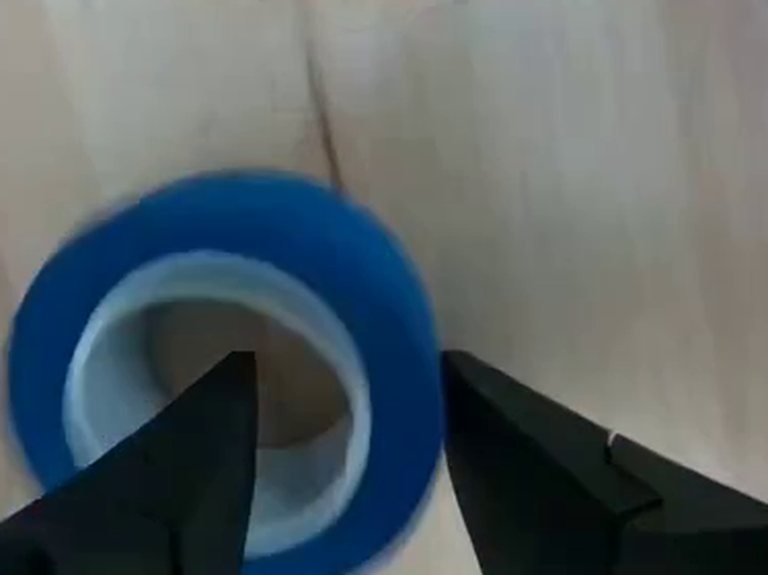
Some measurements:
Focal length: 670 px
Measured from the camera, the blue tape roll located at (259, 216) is nine centimetres away.
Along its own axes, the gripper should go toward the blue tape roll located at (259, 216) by two centimetres left and three centimetres up.
